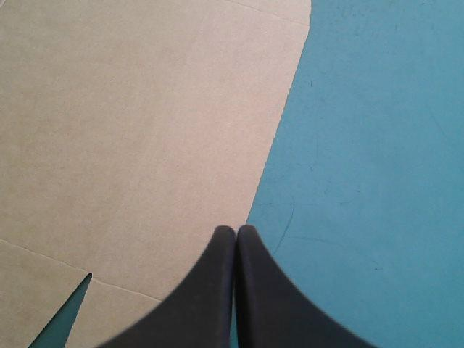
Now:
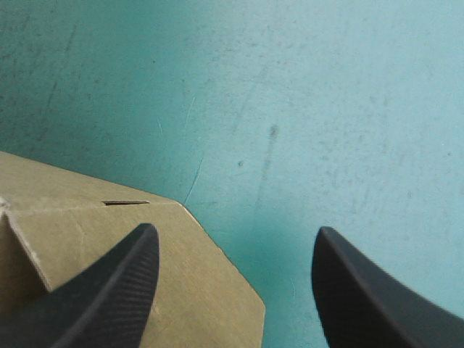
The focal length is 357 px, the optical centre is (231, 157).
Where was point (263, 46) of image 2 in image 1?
out of view
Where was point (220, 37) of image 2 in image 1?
out of view
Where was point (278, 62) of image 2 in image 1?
out of view
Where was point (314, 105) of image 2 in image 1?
out of view
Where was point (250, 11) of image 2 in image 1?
out of view
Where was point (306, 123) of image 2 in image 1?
out of view
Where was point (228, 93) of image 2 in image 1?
out of view
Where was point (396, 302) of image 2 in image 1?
on the gripper
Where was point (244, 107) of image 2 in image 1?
out of view
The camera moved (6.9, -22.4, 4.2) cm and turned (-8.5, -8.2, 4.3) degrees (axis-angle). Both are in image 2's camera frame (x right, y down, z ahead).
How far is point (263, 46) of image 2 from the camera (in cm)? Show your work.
In image 1: out of view, so can't triangulate
Depth by eye ≈ 29.6 cm
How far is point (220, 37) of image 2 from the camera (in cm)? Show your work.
In image 1: out of view, so can't triangulate
Depth by eye ≈ 30.1 cm
